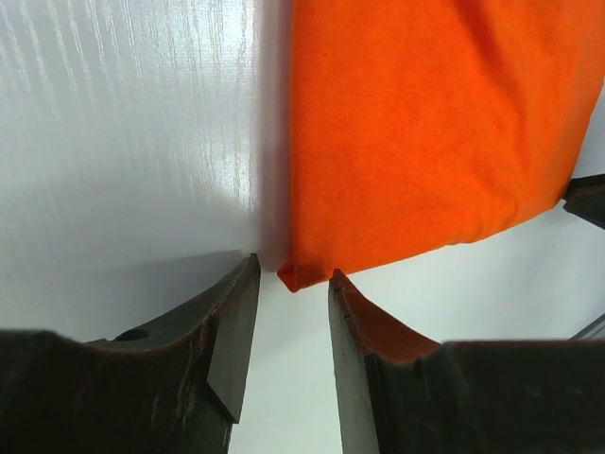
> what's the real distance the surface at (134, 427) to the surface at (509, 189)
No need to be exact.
Around 9in
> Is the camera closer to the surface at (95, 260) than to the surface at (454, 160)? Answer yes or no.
Yes
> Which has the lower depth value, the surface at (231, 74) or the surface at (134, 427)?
The surface at (134, 427)
